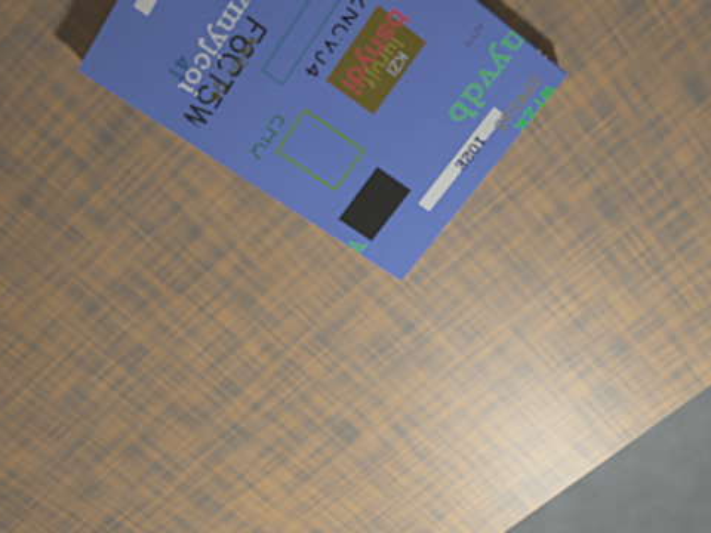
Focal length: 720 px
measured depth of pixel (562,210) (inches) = 17.6
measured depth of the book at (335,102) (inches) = 15.5
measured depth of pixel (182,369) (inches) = 18.0
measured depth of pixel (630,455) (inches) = 55.0
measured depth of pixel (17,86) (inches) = 15.0
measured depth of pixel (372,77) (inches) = 15.4
